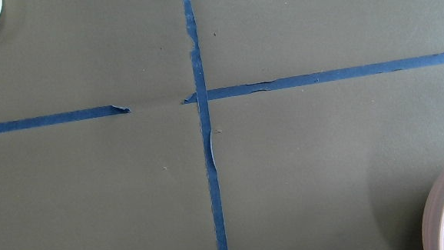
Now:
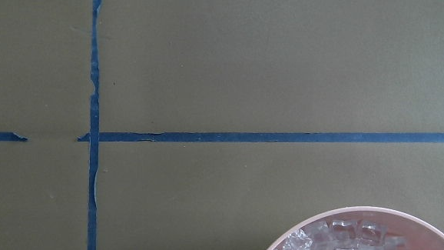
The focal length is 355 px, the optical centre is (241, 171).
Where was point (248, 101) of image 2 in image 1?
[365, 30]
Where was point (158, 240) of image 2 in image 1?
[289, 196]
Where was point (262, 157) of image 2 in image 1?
[389, 88]
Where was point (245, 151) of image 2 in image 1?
[370, 85]
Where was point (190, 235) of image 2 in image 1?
[323, 185]
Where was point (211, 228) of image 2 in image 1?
[345, 175]
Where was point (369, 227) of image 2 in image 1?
out of view
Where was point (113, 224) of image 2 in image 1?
[237, 186]
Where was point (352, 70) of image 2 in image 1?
out of view
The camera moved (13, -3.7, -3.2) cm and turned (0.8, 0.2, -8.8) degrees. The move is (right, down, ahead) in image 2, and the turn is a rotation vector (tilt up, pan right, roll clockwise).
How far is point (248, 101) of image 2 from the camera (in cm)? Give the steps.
Match in image 1: (365, 30)
Lens distortion: small
Without the rotation = (365, 30) rotated by (-0.8, -0.2, 8.8) degrees = (383, 56)
Shift in x = 383 - 248 = 135 px
Pixels from centre = 383 - 241 = 142 px
Depth = (focal length * move right - pixels from centre * move ahead) / shift = (355 * 13 - 142 * (-3.2)) / 135 = (4615 - (-454.4)) / 135 = 5069.4 / 135 = 37.6 cm
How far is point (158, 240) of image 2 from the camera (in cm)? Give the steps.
Match in image 1: (289, 196)
Lens distortion: small
Without the rotation = (289, 196) rotated by (-0.8, -0.2, 8.8) degrees = (283, 208)
Shift in x = 283 - 158 = 125 px
Pixels from centre = 283 - 241 = 42 px
Depth = (focal length * move right - pixels from centre * move ahead) / shift = (355 * 13 - 42 * (-3.2)) / 125 = (4615 - (-134.4)) / 125 = 4749.4 / 125 = 38.0 cm
